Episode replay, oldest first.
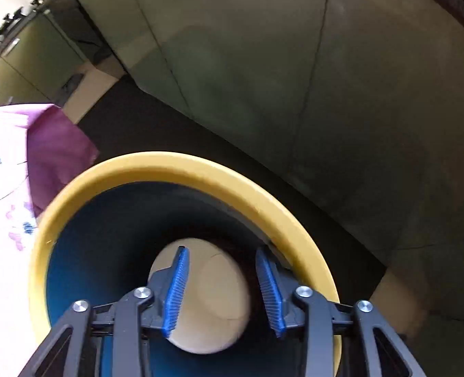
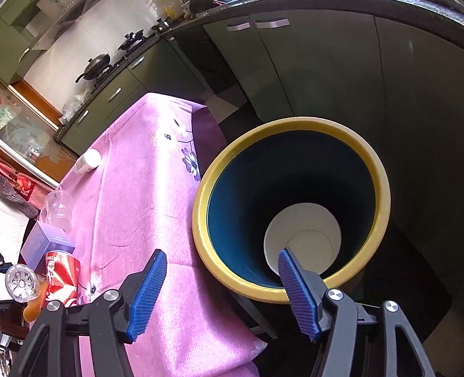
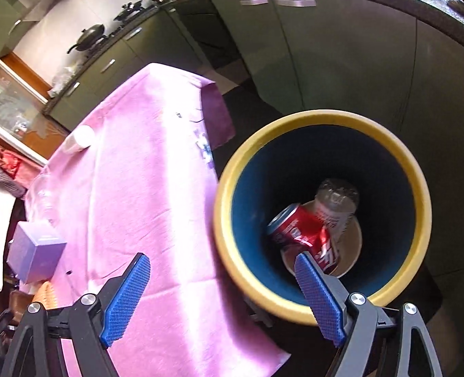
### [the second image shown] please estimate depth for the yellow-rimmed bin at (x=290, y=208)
13.7 in

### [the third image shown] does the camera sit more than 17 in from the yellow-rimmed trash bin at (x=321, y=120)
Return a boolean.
false

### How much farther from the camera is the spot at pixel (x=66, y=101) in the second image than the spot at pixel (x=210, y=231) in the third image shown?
49.8 in

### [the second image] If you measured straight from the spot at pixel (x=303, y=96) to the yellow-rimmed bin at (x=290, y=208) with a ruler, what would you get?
18.0 in

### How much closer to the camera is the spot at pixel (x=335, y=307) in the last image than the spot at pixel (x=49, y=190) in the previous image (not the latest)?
38.9 in

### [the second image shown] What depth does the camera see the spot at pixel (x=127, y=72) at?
54.3 in

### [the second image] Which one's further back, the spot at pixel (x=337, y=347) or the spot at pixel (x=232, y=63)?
the spot at pixel (x=232, y=63)

